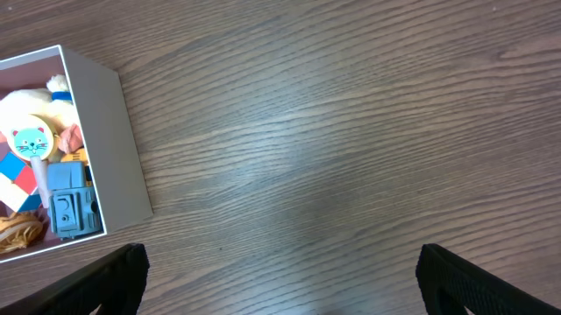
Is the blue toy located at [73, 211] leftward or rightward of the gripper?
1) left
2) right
1
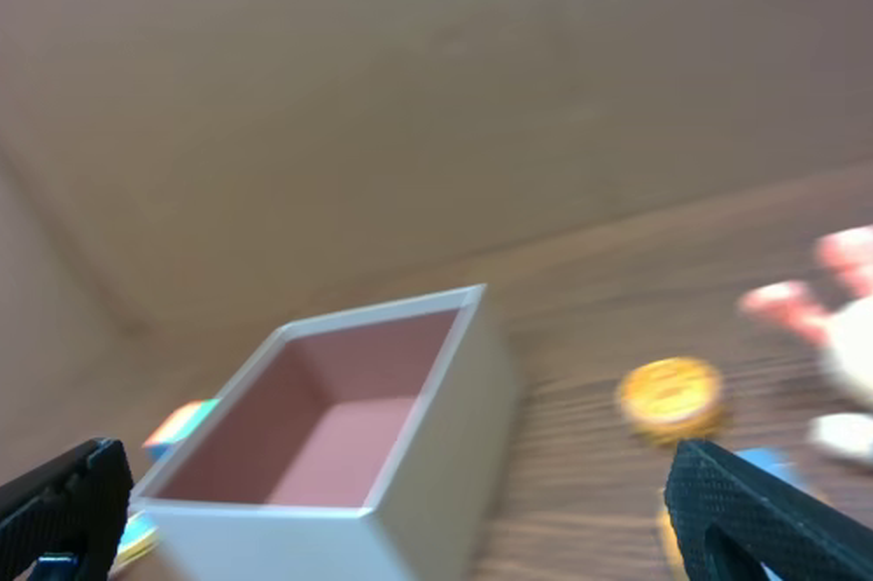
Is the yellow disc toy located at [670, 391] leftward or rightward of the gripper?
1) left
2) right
2
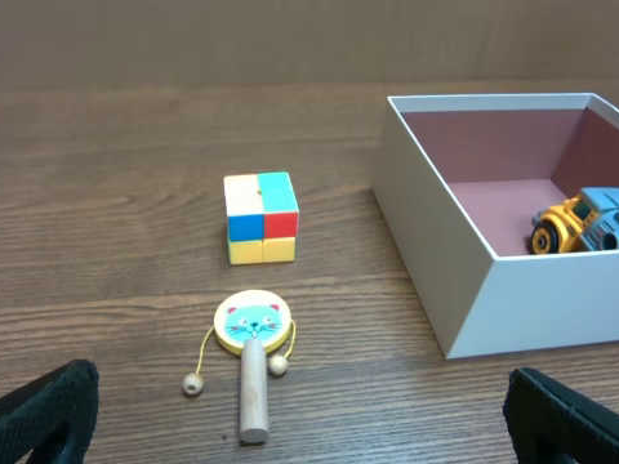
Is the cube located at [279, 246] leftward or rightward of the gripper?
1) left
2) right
1
